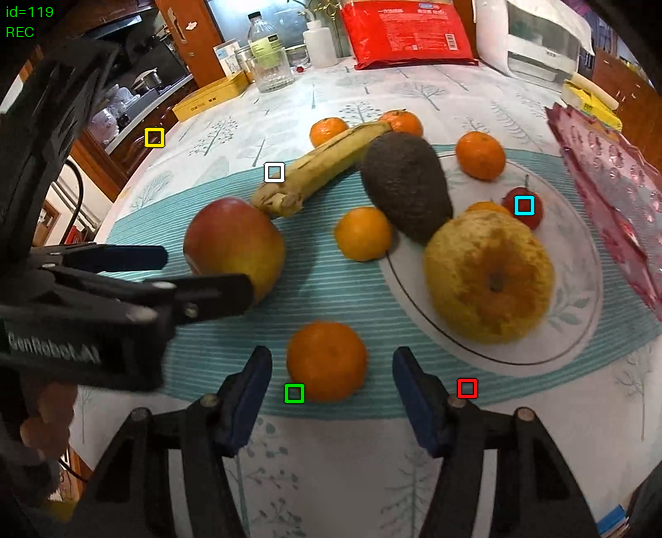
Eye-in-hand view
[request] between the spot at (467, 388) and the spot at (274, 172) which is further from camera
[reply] The spot at (274, 172).
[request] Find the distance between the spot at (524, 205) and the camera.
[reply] About 5.2 in.
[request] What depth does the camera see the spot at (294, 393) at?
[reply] About 5.3 in.
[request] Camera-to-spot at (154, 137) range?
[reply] About 41.1 in.
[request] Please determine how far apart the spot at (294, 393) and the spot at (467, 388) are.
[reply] About 3.8 in.
